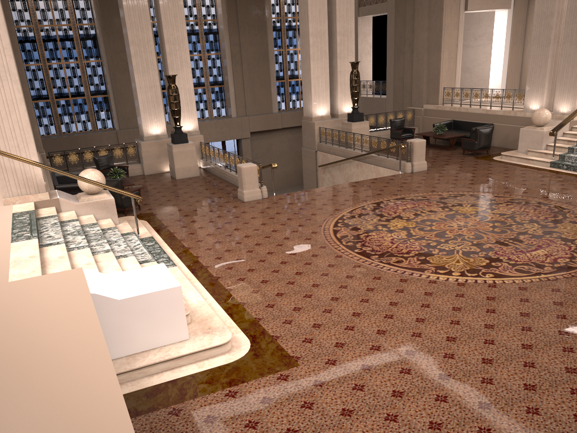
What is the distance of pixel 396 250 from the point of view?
863 centimetres

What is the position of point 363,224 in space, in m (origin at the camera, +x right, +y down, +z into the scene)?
(1.45, 0.16, 10.11)

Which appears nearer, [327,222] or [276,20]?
[327,222]

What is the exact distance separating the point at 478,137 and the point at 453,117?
3600 mm

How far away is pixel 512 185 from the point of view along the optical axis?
40.3ft

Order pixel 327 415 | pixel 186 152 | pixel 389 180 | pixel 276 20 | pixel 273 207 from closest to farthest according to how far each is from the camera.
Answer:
pixel 327 415 → pixel 273 207 → pixel 389 180 → pixel 186 152 → pixel 276 20

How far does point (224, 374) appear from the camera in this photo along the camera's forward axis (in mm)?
5346

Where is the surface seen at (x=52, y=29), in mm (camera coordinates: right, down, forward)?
(-9088, -7143, 21069)

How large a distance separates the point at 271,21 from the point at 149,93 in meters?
10.1

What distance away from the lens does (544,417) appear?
440 cm

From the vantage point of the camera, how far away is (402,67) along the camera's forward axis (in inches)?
844

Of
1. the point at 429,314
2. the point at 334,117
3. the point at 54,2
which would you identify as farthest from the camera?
the point at 54,2

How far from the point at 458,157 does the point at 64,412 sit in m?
14.4

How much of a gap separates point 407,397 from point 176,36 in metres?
13.9

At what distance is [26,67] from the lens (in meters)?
20.9

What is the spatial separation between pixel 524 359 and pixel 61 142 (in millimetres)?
20039

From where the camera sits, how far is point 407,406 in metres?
4.66

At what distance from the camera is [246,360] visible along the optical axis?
220 inches

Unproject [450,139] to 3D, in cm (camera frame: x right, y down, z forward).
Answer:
(512, -241, 1687)

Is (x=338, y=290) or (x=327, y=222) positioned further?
(x=327, y=222)

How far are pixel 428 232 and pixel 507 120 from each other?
359 inches

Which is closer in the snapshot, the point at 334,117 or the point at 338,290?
the point at 338,290

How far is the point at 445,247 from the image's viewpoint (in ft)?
28.3
